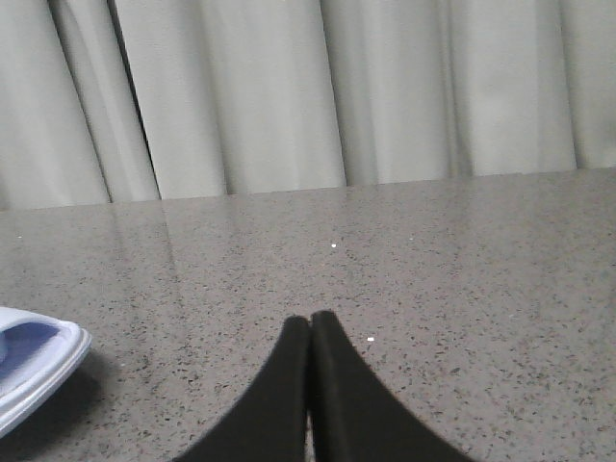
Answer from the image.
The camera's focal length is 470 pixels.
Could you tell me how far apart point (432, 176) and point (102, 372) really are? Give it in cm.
The distance is about 47 cm.
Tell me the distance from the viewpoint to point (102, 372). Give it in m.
Estimated at 0.29 m.
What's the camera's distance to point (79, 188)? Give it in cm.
Somewhere near 68 cm.
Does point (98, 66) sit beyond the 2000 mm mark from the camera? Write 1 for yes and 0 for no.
0
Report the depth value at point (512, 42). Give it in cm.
Around 56 cm.
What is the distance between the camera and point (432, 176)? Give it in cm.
About 63 cm from the camera.
